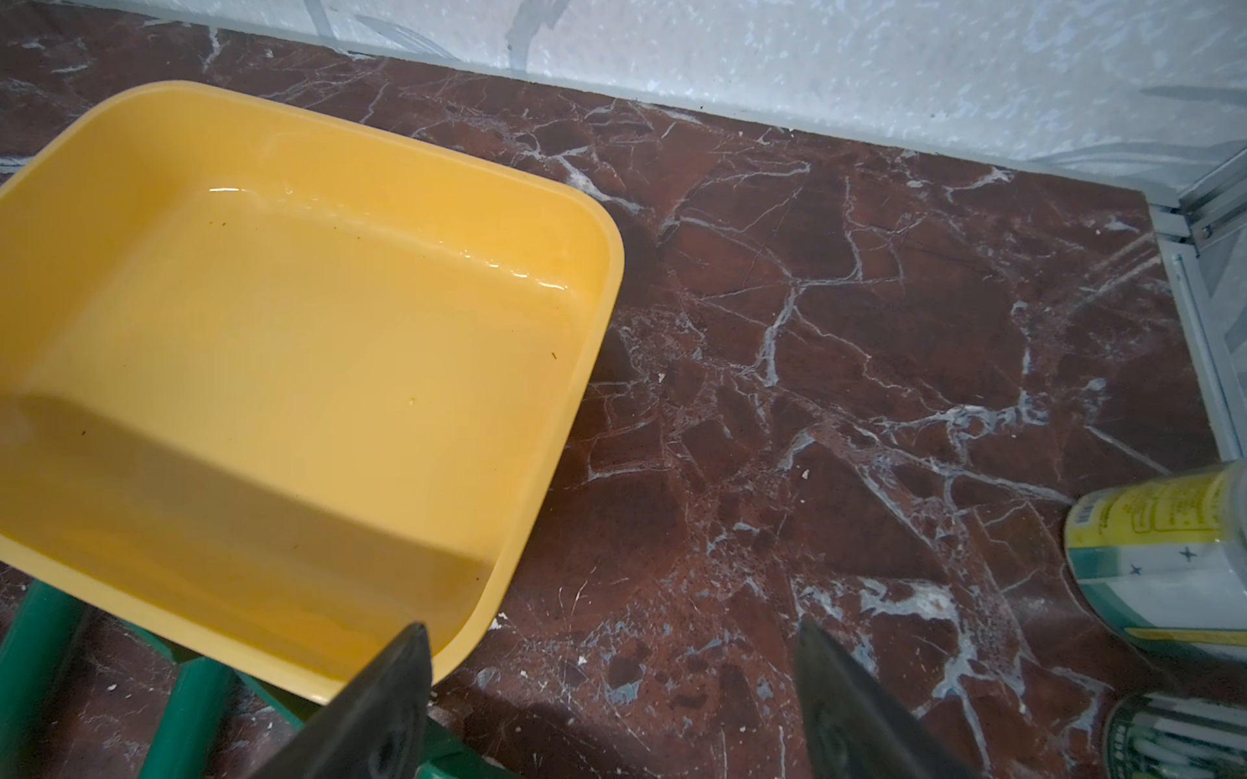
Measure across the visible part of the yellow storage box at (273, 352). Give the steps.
Physical size ≈ 27.4 cm
Endpoints: (184, 644), (345, 121)
Apparent size = √((345 − 184)² + (644 − 121)²) = 547 px
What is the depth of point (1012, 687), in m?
0.224
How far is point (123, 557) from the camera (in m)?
0.230
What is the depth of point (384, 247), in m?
0.317
